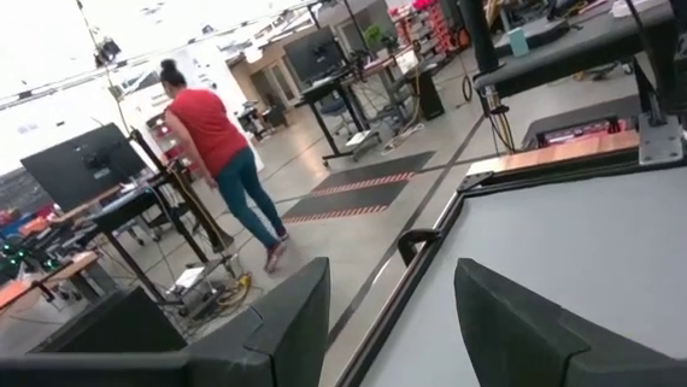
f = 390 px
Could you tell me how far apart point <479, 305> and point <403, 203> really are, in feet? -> roughly 9.4 ft
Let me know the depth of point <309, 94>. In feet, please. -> Roughly 13.8 ft.
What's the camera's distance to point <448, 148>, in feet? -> Estimated at 11.2 ft.
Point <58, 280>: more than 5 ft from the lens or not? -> Yes.
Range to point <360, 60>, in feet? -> Roughly 15.4 ft.
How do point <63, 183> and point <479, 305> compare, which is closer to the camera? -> The closer one is point <479, 305>.
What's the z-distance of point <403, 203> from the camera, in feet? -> Roughly 9.6 ft from the viewpoint.
